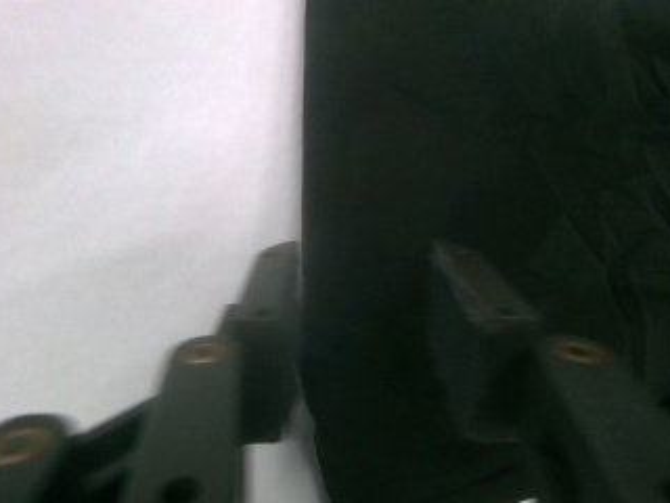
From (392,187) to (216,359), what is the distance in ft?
0.30

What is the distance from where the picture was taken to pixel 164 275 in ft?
0.39

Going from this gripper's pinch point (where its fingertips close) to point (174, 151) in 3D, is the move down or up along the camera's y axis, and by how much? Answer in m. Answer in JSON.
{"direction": "up", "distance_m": 0.036}

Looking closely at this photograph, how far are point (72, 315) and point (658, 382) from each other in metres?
0.20

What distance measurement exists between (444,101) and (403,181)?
4.4 centimetres

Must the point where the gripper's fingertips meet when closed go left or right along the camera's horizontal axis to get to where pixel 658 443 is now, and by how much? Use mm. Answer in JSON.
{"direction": "right", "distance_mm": 33}

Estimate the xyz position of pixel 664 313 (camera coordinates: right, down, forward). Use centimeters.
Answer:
(12.6, 2.4, 17.7)

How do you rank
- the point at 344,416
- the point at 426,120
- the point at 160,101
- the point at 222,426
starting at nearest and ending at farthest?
the point at 222,426
the point at 344,416
the point at 160,101
the point at 426,120

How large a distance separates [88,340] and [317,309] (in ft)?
0.18

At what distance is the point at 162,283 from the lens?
11.9cm

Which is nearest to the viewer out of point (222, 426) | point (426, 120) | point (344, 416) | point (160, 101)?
point (222, 426)

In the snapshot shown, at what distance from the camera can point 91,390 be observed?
0.11 metres

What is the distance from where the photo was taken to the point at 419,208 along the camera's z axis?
14.6cm

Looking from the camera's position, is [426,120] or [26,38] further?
[426,120]

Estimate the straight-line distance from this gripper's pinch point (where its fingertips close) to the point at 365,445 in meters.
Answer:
0.04

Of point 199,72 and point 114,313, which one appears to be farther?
point 199,72

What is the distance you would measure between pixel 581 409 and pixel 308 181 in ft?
0.30

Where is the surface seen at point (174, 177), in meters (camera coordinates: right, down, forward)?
(-0.046, -0.021, 0.127)

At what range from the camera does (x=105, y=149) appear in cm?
12.2

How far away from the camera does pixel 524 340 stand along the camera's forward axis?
74mm

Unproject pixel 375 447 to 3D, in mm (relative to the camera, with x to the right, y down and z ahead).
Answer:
(9, 46, 106)

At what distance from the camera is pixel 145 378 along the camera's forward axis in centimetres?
11.2

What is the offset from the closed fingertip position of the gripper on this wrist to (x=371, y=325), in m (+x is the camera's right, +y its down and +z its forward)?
(0.003, 0.012, 0.004)

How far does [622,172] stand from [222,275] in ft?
0.55

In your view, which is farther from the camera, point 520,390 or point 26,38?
point 26,38

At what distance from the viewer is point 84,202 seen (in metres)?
0.12

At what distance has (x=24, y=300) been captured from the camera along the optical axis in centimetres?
10.6
